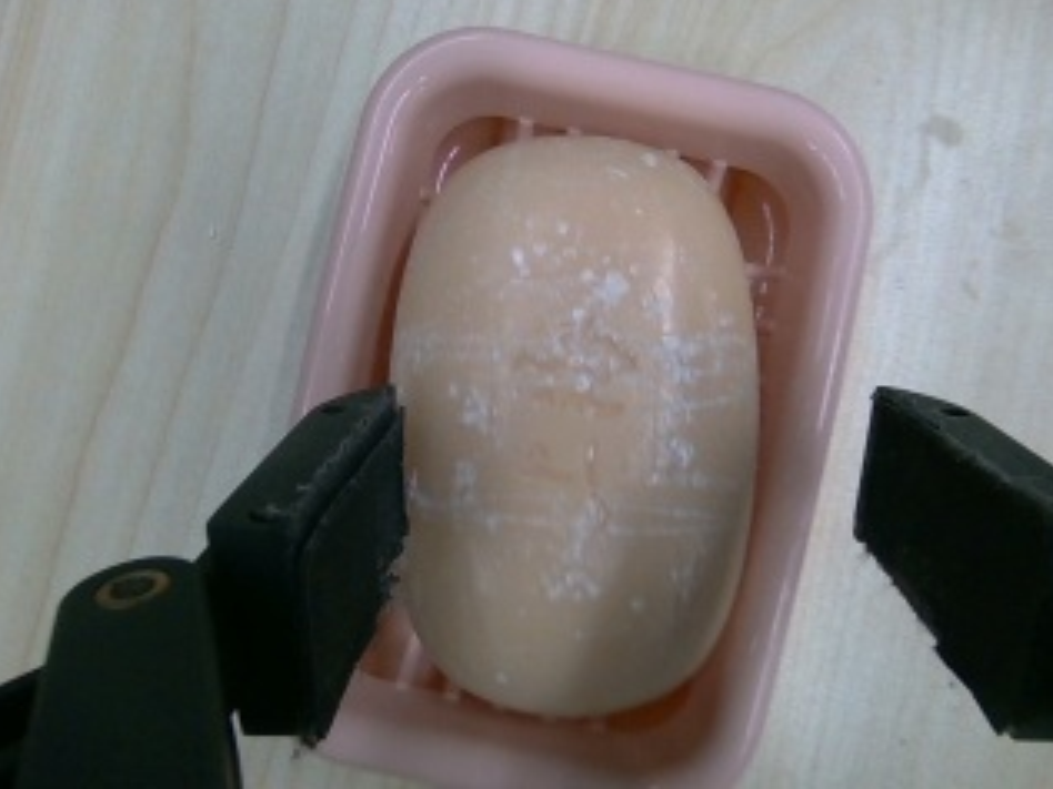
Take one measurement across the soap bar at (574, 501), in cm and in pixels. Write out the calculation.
True size ≈ 8.8 cm
Opposite edges: (574, 138), (574, 714)
Size in pixels = 714 - 138 = 576 px
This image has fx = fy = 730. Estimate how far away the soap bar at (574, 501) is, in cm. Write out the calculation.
Distance = focal length · true size / size in pixels = 730 · 8.8 / 576 = 11.2 cm
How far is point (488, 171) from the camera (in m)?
0.11
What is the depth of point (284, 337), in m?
0.15
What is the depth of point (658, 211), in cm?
10.6
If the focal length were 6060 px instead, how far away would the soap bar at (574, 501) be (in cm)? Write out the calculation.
Distance = focal length · true size / size in pixels = 6060 · 8.8 / 576 = 92.6 cm
